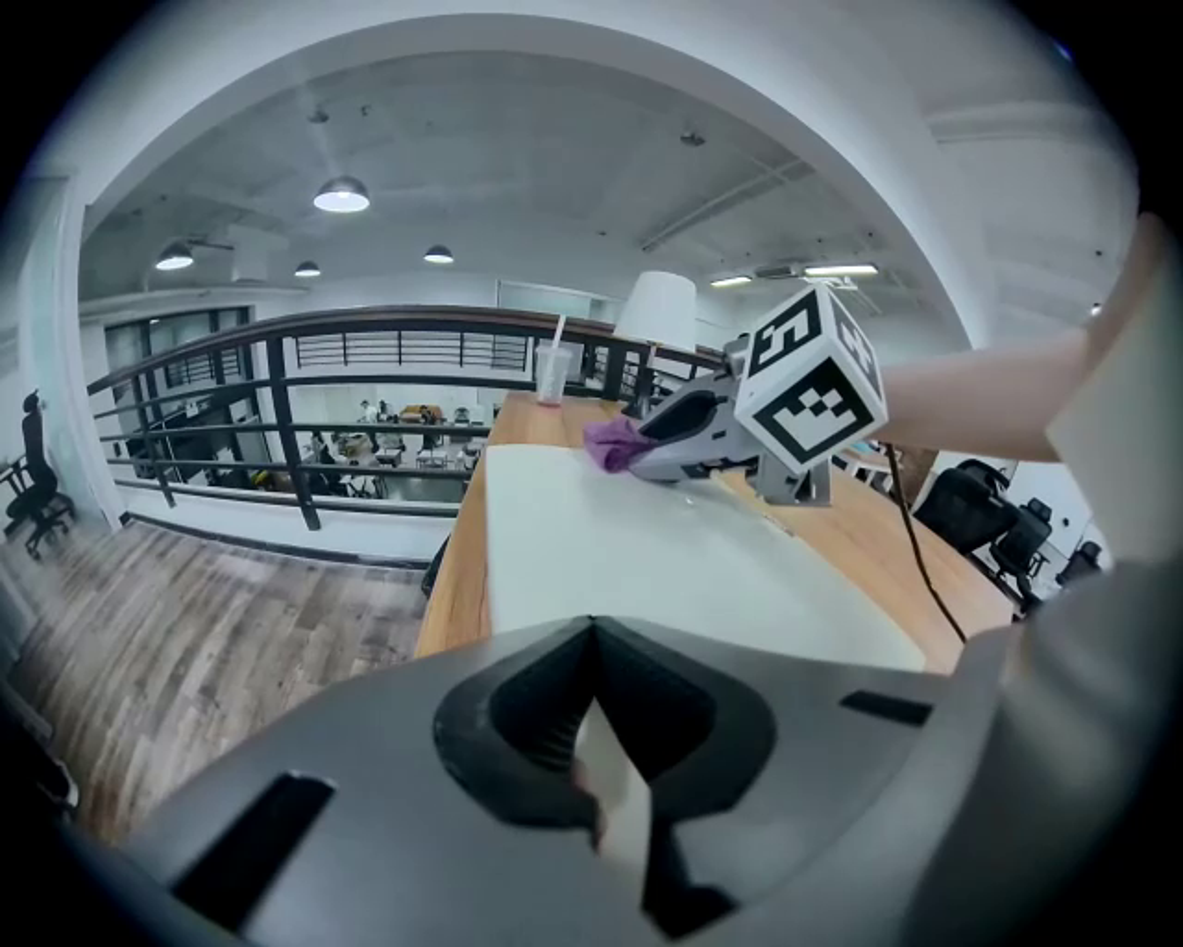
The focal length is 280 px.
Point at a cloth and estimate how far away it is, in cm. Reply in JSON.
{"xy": [614, 442], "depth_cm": 25.4}
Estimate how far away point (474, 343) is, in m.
4.924
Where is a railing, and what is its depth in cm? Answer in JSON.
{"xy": [352, 341], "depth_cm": 461.9}
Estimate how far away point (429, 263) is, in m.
4.184
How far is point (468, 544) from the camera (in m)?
0.236
